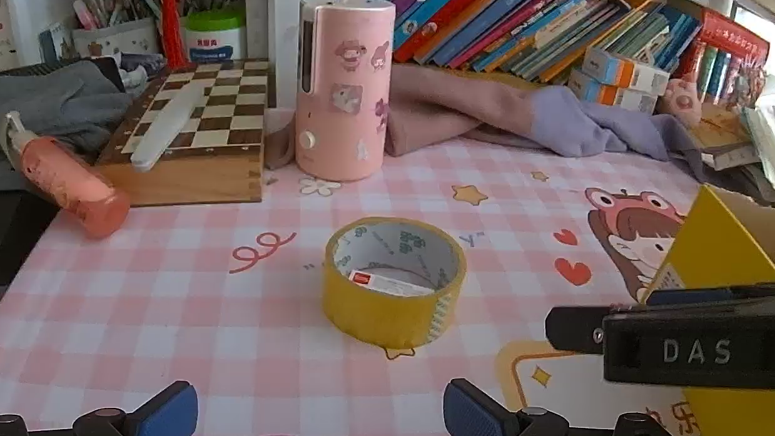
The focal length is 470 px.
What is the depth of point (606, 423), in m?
0.24
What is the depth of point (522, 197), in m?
0.42
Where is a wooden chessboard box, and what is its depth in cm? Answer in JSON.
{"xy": [214, 162], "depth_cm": 36.9}
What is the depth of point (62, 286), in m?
0.31
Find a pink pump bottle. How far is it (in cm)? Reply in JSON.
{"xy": [75, 185], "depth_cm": 33.0}
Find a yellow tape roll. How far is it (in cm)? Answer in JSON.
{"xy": [415, 253], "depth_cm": 32.4}
